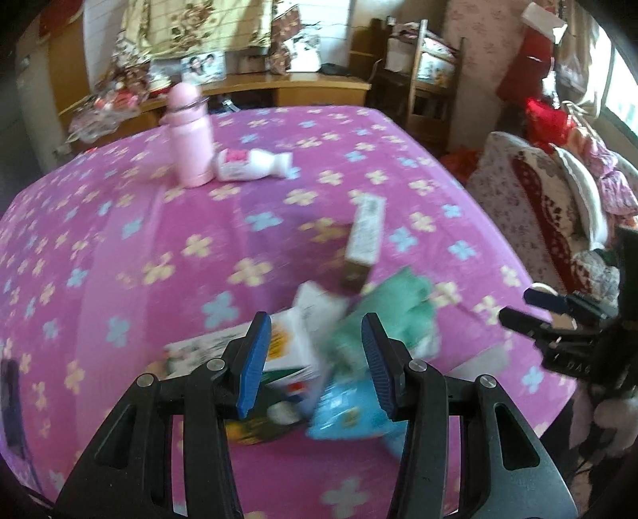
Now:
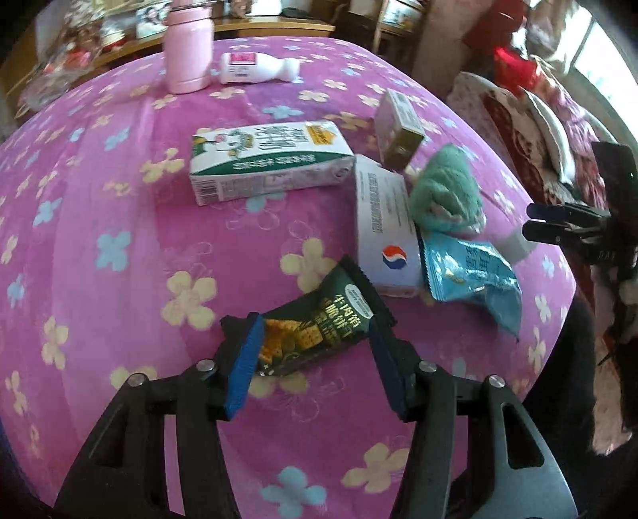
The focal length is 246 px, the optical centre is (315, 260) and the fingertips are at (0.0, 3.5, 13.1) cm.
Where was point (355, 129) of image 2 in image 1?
[324, 242]
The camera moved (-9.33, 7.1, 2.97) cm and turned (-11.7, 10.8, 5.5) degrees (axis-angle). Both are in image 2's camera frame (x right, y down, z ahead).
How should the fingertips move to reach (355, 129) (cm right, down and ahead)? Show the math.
Same point in image 1: (324, 242)
Lens distortion: noticeable, but triangulation still works here
With the camera's turn undone = (324, 242) rotated by (11.7, -10.8, -5.5) degrees = (272, 191)
Disparity in x = 272 - 355 = -83 px
Pixels from centre = 272 - 315 = -43 px
Depth = (focal length * move right - pixels from centre * move ahead) / disparity = (246 * (-9.33) - (-43) * 2.97) / (-83) = (-2295.18 - (-127.71)) / (-83) = -2167.47 / (-83) = 26.1 cm
Right of the camera ≈ 4.7 cm
Down from the camera ≈ -15.6 cm
From the fingertips = (right, down, depth) - fingertips = (4.7, -15.6, 26.1) - (0.0, 3.5, 13.1) = (4.7, -19.1, 13.0) cm
Would closing now pinch that exact spot? no
